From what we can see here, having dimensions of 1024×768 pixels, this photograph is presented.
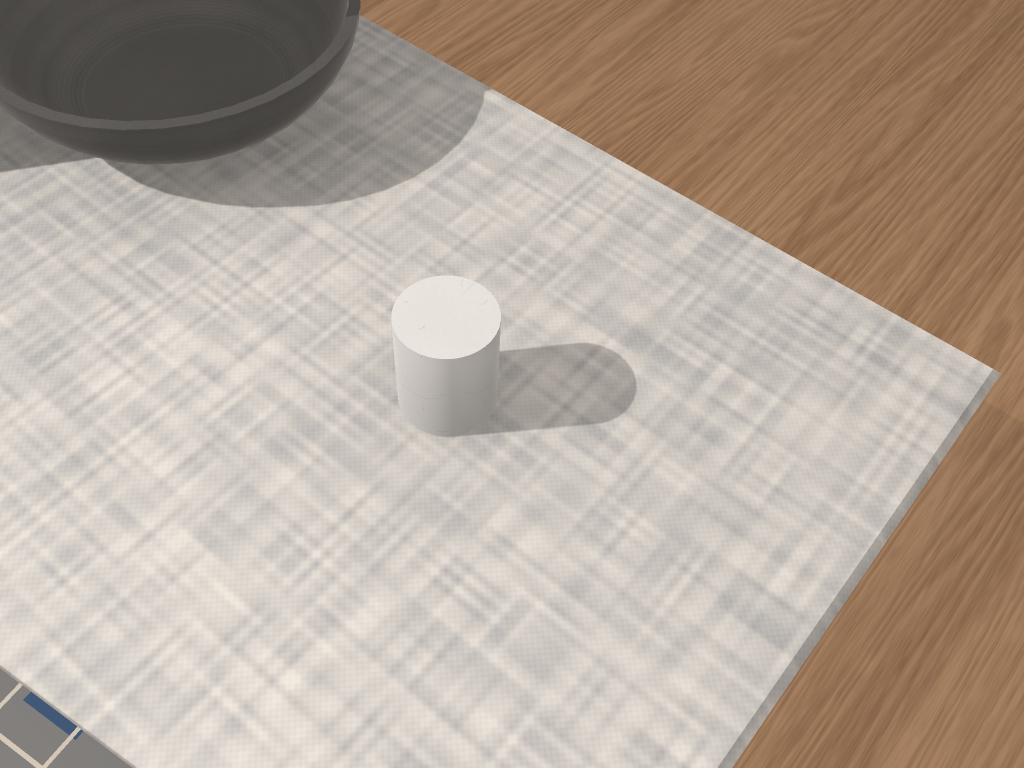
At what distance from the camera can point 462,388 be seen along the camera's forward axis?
0.206 metres

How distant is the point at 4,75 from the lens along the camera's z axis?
0.257 m

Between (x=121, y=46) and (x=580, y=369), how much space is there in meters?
0.162

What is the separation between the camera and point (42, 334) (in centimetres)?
23.1

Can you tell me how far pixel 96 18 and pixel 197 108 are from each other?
45 mm

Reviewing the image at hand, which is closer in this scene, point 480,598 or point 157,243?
point 480,598

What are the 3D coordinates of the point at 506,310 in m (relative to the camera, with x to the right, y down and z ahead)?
(-0.001, -0.017, 0.241)

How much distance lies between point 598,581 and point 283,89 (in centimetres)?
13.2

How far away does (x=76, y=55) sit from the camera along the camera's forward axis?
11.02 inches

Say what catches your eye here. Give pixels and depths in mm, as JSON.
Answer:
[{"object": "cap", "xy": [446, 354], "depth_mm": 198}]

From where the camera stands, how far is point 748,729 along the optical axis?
185mm

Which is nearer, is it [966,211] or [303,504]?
[303,504]

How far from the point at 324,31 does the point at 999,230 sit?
4.793ft

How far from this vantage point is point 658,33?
1.774 m

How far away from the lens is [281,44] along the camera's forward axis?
0.944 ft

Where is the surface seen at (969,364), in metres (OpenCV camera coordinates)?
(0.104, -0.004, 0.236)

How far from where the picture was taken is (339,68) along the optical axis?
255mm

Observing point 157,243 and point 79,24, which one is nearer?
point 157,243
